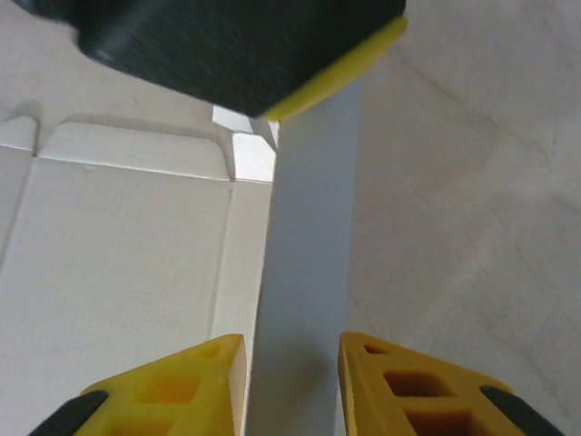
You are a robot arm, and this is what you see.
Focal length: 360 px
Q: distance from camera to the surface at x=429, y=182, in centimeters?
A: 25
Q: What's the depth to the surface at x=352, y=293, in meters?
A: 0.24
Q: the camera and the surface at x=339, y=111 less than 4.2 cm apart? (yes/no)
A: No
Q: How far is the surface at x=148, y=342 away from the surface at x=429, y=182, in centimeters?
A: 22
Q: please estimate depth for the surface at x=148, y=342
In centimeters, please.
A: 23
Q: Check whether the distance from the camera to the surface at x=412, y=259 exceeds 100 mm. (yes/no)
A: Yes
